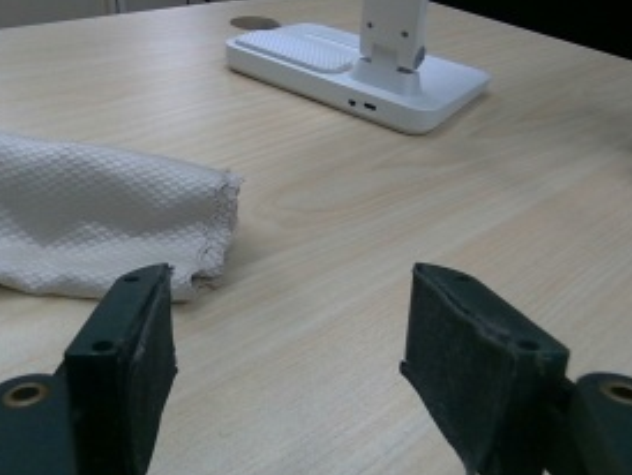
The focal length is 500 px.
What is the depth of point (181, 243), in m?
0.196
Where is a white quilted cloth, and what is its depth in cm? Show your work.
Location: (26, 213)
Edges: (43, 293), (46, 141)
Apparent size = √((46 − 43)² + (293 − 141)²) = 152 px
Physical size ≈ 5.9 cm
Distance = focal length × physical size / apparent size = 500 × 5.9 / 152 = 19.4 cm
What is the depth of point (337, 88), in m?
0.328
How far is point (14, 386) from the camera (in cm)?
7.0
